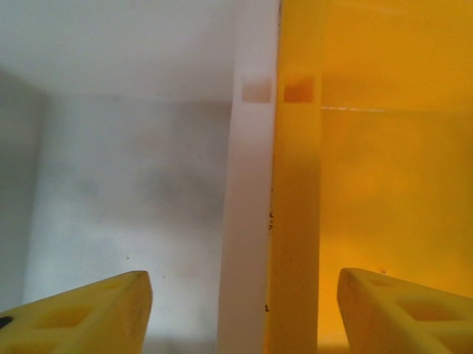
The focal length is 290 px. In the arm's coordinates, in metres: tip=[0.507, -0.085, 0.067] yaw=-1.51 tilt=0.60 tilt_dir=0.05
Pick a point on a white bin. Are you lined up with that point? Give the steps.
White bin: at (133, 184)
Going straight down, the gripper lands at: (244, 282)
Gap right in the picture ≈ -0.054 m
Gap up in the picture ≈ 0.038 m
Picture right, in the arm's axes = (cos(yaw), sin(yaw)) = (cos(-1.51), sin(-1.51)) = (0.061, -0.998)
Picture up, in the arm's axes = (-sin(yaw), cos(yaw)) = (0.998, 0.061)
Move = gap right × picture right + gap up × picture up = -0.054 × (0.061, -0.998) + 0.038 × (0.998, 0.061) = (0.035, 0.056) m
New position = tip + move = (0.507, -0.085) + (0.035, 0.056) = (0.542, -0.029) m
Distance to move = √(0.035² + 0.056²) = 0.066 m
Lined up (within 0.02 m)? 0.066 ≥ 0.02, so no
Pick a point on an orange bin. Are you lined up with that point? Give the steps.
Orange bin: at (391, 184)
Going straight down, the gripper lands at: (244, 282)
Gap right in the picture ≈ 0.073 m
Gap up in the picture ≈ 0.036 m
Picture right, in the arm's axes = (cos(yaw), sin(yaw)) = (cos(-1.51), sin(-1.51)) = (0.061, -0.998)
Picture up, in the arm's axes = (-sin(yaw), cos(yaw)) = (0.998, 0.061)
Move = gap right × picture right + gap up × picture up = 0.073 × (0.061, -0.998) + 0.036 × (0.998, 0.061) = (0.040, -0.071) m
New position = tip + move = (0.507, -0.085) + (0.040, -0.071) = (0.547, -0.156) m
Distance to move = √(0.040² + (-0.071)²) = 0.081 m
Lined up (within 0.02 m)? 0.081 ≥ 0.02, so no
